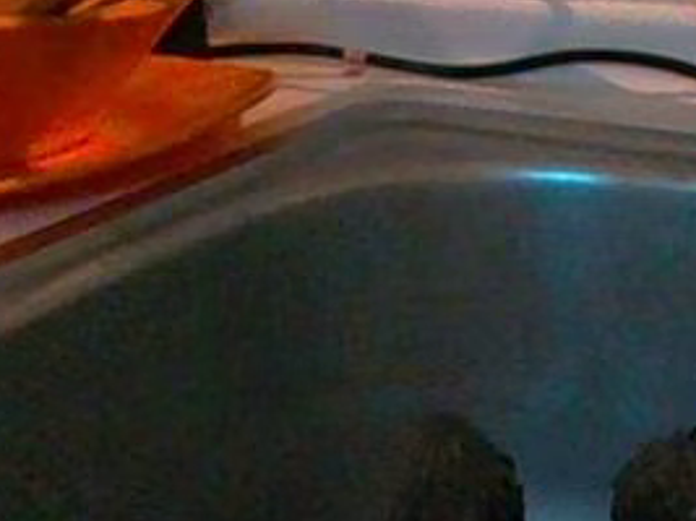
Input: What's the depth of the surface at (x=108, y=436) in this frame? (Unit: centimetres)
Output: 31.9 cm
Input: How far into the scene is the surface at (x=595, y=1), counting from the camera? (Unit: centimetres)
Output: 46.4 cm
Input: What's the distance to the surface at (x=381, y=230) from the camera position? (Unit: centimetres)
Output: 38.7 cm
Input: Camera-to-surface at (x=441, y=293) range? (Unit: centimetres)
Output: 39.0 cm
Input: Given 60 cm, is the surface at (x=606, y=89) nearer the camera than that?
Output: Yep
